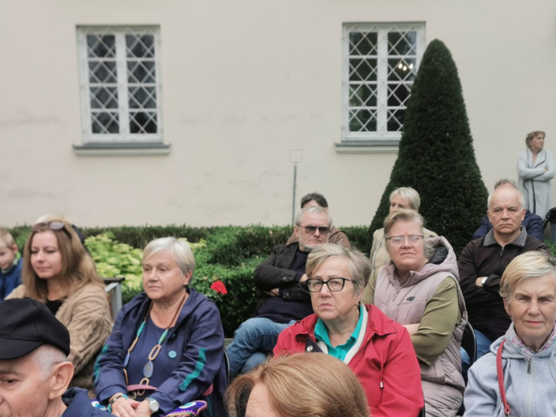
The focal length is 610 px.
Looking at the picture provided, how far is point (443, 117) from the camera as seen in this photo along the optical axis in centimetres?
747

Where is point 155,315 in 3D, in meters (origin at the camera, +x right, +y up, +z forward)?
(-0.67, -0.59, 3.37)

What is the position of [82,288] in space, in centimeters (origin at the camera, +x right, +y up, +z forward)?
(-118, -48, 372)

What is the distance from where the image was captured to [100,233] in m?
10.00

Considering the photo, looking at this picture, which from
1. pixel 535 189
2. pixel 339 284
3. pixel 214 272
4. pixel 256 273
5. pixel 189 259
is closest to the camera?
pixel 339 284

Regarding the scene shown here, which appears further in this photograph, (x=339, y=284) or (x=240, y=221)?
(x=240, y=221)

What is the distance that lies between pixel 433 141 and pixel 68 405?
20.1 ft

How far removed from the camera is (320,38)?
33.3 feet

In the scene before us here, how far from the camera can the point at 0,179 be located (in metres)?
10.6

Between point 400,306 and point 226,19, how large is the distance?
7743 millimetres

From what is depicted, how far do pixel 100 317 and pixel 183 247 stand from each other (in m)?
0.67

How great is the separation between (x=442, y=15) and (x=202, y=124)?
4310 millimetres

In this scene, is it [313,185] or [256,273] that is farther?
[313,185]

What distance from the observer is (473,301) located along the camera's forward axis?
4.10m

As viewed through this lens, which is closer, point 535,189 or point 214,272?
point 214,272

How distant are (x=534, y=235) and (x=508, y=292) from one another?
10.1ft

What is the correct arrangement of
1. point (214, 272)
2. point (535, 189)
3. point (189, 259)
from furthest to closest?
point (535, 189) > point (214, 272) > point (189, 259)

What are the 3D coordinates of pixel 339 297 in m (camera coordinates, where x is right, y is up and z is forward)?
(0.29, -0.42, 2.87)

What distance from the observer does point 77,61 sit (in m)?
10.3

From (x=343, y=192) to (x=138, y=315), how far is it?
7309 millimetres

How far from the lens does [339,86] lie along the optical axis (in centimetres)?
1021

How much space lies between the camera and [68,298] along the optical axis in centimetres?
367

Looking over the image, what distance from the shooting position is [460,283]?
4209 mm
